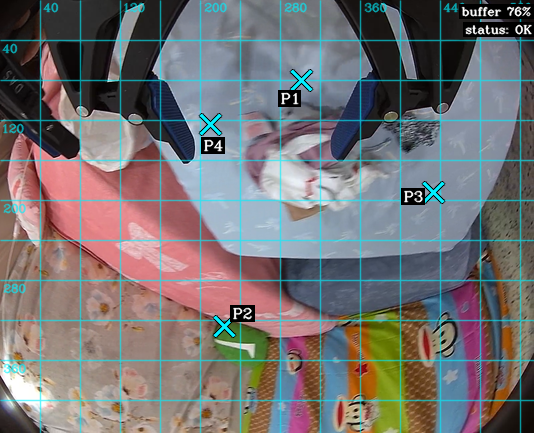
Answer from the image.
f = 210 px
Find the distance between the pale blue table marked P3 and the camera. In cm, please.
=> 27.9
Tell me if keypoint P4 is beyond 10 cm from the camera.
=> yes
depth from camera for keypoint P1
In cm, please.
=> 20.6
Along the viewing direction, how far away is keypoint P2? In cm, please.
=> 113.4
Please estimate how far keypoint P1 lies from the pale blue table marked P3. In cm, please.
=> 30.2
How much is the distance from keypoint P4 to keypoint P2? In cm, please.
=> 120.6
